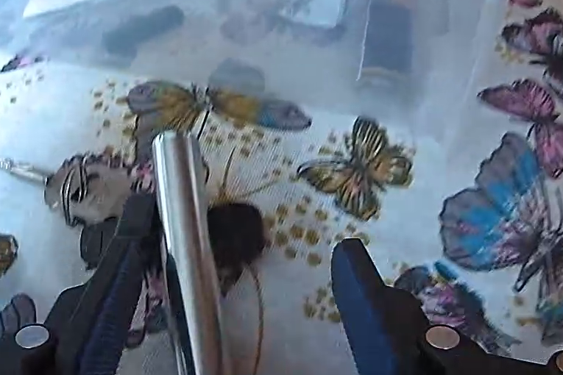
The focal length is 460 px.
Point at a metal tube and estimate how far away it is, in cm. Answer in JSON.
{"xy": [194, 290], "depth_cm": 11.6}
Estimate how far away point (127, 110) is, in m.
0.193
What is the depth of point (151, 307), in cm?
13.4
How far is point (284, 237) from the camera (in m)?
0.148
